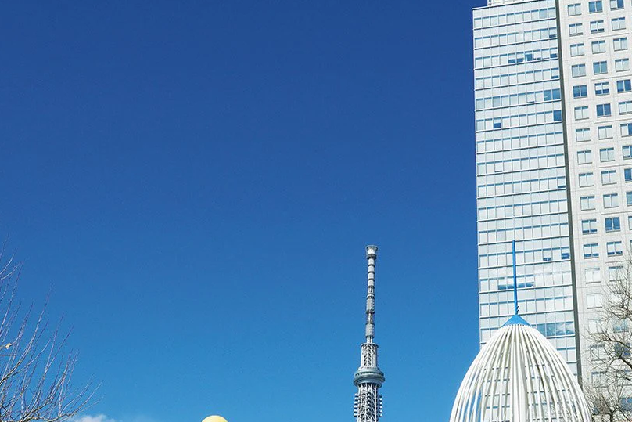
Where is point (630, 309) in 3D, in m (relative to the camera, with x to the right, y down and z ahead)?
(8.15, 2.54, 22.87)

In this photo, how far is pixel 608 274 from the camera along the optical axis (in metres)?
77.3

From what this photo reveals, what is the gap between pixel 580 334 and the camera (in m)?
76.1

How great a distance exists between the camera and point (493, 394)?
16528mm

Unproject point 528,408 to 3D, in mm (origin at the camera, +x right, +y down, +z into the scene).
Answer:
(3621, 3365, 15127)

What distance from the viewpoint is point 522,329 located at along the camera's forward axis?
16.2 meters

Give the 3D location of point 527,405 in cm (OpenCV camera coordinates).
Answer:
(359, 331, 1505)

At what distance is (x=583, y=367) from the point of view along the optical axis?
72877 mm

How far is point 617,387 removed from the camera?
28.3m

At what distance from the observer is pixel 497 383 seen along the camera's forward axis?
16.5 meters

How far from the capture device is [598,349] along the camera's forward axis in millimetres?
70265

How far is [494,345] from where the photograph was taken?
1612cm
